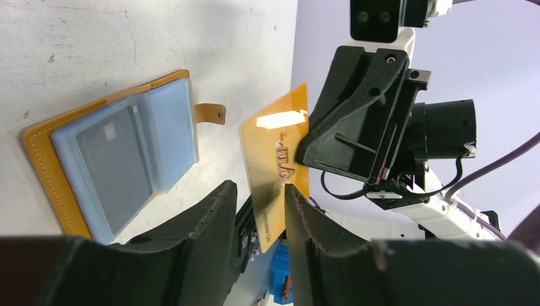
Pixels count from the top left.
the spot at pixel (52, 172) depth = 6.2in
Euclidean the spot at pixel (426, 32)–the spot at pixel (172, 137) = 25.7in
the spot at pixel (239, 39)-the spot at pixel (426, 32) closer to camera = The spot at pixel (239, 39)
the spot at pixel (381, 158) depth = 8.1in
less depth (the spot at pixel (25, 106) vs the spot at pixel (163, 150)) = The spot at pixel (25, 106)
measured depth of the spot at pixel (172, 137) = 10.1in
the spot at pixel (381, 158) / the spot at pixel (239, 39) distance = 10.9in
